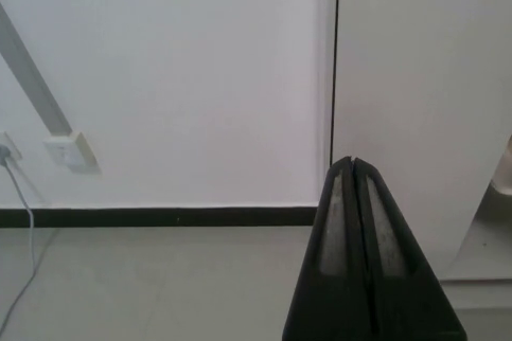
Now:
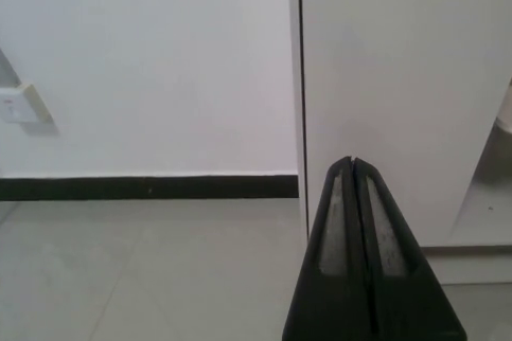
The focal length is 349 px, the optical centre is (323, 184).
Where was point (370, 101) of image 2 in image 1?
[387, 176]
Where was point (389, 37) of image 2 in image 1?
[404, 133]
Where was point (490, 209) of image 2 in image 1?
[485, 244]
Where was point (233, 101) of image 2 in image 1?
[259, 146]
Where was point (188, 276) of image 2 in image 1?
[218, 301]
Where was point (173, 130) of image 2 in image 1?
[203, 170]
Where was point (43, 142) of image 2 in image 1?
[87, 179]
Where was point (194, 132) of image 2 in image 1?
[222, 171]
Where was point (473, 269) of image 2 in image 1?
[469, 296]
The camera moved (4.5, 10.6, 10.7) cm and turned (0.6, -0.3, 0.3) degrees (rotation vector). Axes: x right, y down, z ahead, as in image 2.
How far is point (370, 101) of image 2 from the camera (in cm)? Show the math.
Match in image 1: (387, 176)
Lens distortion: small
Corrected for the turn = (387, 176) rotated by (-0.6, 0.3, -0.3) degrees = (389, 179)
Parallax in y = 179 - 101 = 78 px
Pixels from centre = 179 - 184 = -5 px
Depth = (focal length * move down - pixels from centre * move ahead) / parallax = (349 * 10.6 - (-5) * 10.7) / 78 = (3699.4 - (-53.5)) / 78 = 3752.9 / 78 = 48.1 cm
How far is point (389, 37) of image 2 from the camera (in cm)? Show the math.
Match in image 1: (404, 133)
Lens distortion: small
Corrected for the turn = (404, 133) rotated by (-0.6, 0.3, -0.3) degrees = (406, 136)
Parallax in y = 136 - 37 = 99 px
Pixels from centre = 136 - 184 = -48 px
Depth = (focal length * move down - pixels from centre * move ahead) / parallax = (349 * 10.6 - (-48) * 10.7) / 99 = (3699.4 - (-513.6)) / 99 = 4213 / 99 = 42.6 cm
